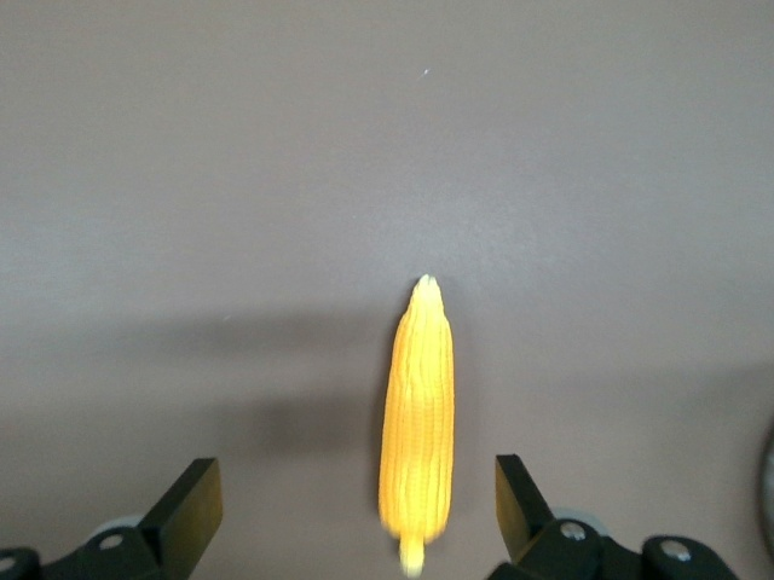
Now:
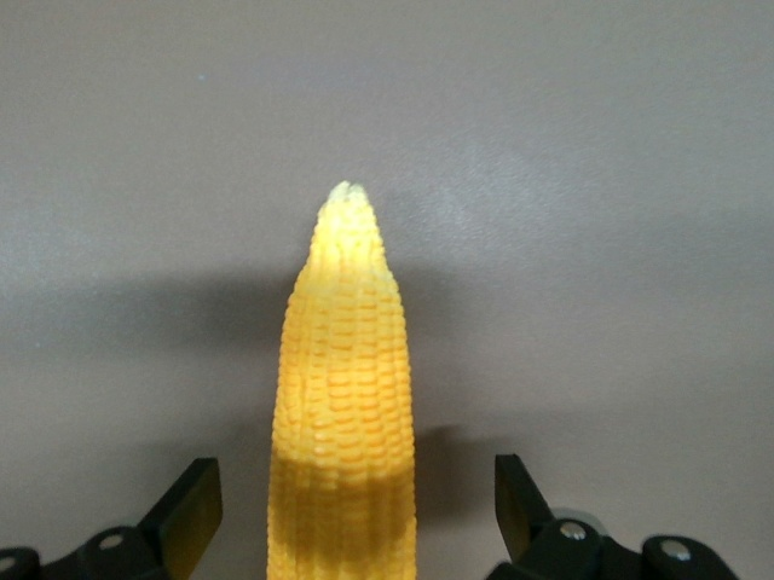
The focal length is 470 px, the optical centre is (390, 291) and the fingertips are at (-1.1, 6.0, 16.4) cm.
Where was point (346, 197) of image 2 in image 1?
[428, 283]
